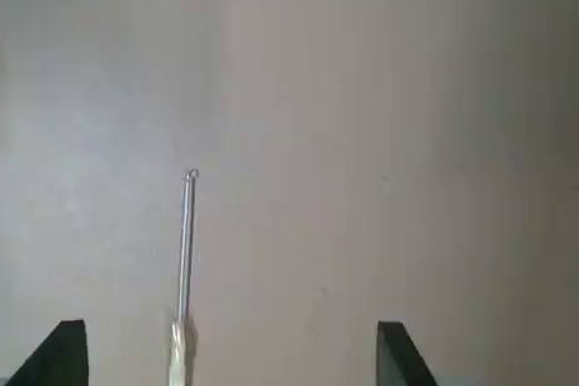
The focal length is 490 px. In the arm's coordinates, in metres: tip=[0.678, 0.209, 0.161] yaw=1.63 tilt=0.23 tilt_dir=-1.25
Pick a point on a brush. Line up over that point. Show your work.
Brush: pixel (183, 318)
Going straight down, the gripper lands at: (302, 204)
Error right in the image ≈ -0.082 m
Error up in the image ≈ -0.084 m
Image right, in the arm's axes = (cos(yaw), sin(yaw)) = (cos(1.63), sin(1.63)) = (-0.059, 0.998)
Image up, in the arm's axes = (-sin(yaw), cos(yaw)) = (-0.998, -0.059)
Move = error right · image right + error up · image up = -0.082 · (-0.059, 0.998) + (-0.084) · (-0.998, -0.059) = (0.089, -0.077) m
Target = tip + move = (0.678, 0.209) + (0.089, -0.077) = (0.767, 0.132) m
Length of the move = √(0.089² + (-0.077)²) = 0.118 m
Lined up before moving (within 0.02 m)? 0.118 ≥ 0.02, so no
